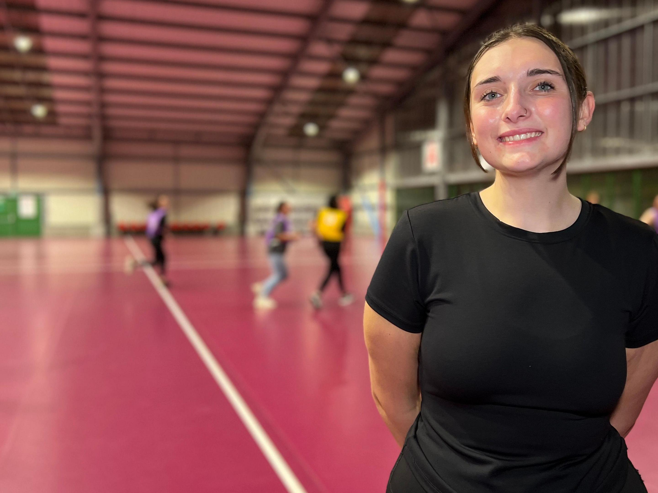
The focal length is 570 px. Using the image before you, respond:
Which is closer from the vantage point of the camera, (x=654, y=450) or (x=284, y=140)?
(x=654, y=450)

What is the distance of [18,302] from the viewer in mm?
10278

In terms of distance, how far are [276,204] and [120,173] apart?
9359 mm

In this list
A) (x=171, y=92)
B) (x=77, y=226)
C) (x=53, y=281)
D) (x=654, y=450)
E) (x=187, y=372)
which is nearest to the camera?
(x=654, y=450)

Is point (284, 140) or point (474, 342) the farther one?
point (284, 140)

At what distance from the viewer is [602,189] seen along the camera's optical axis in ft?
59.5

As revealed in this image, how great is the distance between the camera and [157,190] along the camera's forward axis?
35283mm

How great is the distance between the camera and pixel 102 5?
20.9m

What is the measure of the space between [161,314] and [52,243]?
22840 mm

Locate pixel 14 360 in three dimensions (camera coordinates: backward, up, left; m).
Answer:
(-6.33, -1.21, 3.32)

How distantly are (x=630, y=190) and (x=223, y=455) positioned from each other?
16.9m

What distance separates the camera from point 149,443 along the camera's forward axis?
13.1 feet

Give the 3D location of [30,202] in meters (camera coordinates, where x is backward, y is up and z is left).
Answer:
(-33.75, 2.49, 16.84)

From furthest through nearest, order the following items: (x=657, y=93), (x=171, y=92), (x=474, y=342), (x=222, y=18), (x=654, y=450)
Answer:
1. (x=171, y=92)
2. (x=222, y=18)
3. (x=657, y=93)
4. (x=654, y=450)
5. (x=474, y=342)

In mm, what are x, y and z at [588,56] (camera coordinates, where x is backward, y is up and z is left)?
(-18499, 6315, -8619)

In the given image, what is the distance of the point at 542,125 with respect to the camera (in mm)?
1318

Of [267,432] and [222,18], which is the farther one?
[222,18]

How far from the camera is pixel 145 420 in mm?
4433

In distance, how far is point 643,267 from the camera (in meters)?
1.36

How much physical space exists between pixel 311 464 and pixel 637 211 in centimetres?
1644

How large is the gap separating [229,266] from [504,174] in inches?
607

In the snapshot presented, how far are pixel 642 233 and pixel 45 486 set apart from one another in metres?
3.48

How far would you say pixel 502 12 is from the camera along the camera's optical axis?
22.2m
